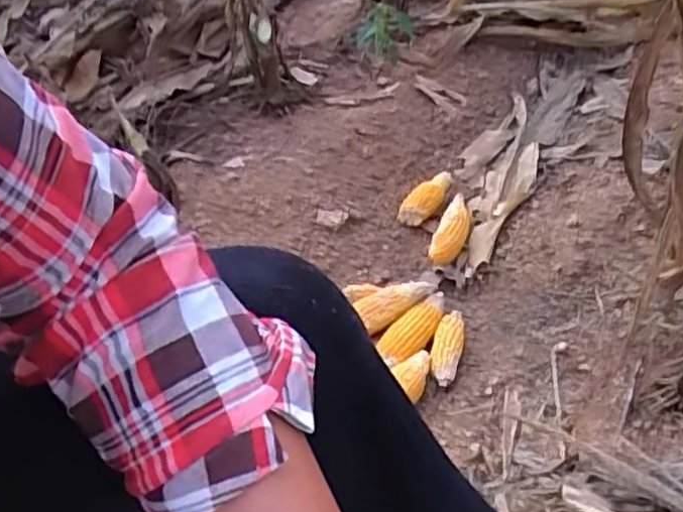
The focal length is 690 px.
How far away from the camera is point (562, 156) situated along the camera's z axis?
1.19m

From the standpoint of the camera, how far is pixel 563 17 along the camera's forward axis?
1.39 meters

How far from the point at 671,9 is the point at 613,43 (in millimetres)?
945

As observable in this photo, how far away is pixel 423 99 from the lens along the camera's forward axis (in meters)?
1.25

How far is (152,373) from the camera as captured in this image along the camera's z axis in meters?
0.28

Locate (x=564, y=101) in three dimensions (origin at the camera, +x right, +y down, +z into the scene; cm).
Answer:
(42.6, -29.6, 132.1)

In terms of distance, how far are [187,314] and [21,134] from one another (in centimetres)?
9.6

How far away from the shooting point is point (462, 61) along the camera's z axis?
127.7 centimetres

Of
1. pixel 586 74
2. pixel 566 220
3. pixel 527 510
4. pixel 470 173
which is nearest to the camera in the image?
pixel 527 510

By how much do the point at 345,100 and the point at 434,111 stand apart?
16.2 cm

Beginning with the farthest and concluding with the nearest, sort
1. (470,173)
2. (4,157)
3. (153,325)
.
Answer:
(470,173)
(153,325)
(4,157)

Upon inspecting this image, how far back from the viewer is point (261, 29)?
1.14 metres

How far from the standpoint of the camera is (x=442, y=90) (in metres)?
1.26

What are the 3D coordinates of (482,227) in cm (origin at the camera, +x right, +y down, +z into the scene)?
(22.1, -4.5, 107.7)

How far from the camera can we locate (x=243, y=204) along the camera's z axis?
1.07 meters

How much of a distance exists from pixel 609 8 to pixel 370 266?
31.29 inches

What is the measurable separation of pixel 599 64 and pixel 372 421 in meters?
1.20

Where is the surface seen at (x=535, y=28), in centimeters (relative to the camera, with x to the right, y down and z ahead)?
(40.3, -47.4, 144.3)

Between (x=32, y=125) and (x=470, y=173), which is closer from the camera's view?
(x=32, y=125)

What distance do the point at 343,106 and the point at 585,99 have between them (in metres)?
0.48

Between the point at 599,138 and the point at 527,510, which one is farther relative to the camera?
the point at 599,138

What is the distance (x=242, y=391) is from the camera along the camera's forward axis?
28.9 cm
